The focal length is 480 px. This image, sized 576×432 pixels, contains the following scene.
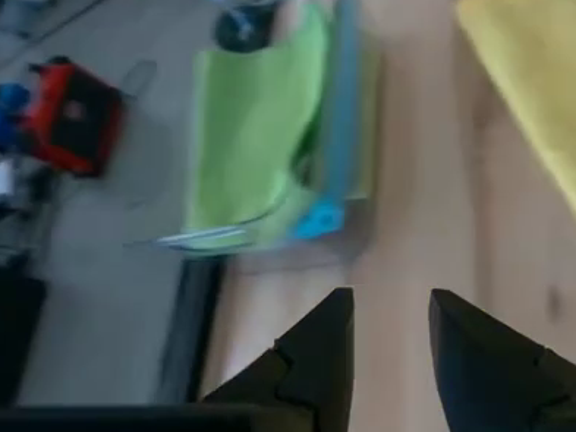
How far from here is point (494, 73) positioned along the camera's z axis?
13.33 inches

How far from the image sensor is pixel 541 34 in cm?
32.6

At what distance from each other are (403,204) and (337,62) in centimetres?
11.9

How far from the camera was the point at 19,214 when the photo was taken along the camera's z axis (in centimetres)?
291.9

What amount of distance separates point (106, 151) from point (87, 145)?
98mm

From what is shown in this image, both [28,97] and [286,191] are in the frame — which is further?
[28,97]

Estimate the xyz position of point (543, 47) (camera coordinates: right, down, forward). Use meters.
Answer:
(0.183, -0.122, 0.321)

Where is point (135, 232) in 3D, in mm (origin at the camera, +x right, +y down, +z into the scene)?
(-658, 72, 2182)

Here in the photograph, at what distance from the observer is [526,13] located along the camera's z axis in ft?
1.119

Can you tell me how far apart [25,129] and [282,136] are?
7.626ft

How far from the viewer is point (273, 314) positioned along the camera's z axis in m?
0.384

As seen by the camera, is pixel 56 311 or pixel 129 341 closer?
pixel 129 341

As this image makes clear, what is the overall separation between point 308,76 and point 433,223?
158 millimetres

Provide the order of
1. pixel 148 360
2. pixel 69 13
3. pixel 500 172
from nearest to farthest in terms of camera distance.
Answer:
pixel 500 172
pixel 148 360
pixel 69 13

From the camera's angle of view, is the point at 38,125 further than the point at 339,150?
Yes

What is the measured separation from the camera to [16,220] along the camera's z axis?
115.67 inches

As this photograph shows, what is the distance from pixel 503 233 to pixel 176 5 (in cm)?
293.1

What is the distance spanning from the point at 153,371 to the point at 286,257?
1.538 metres

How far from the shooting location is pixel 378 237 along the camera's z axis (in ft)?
1.141

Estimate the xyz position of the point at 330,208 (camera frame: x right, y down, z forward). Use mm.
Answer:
(29, -5, 319)

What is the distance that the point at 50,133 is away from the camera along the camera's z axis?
7.756 feet

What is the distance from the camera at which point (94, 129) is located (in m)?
2.535

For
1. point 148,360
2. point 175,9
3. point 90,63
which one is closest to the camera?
point 148,360
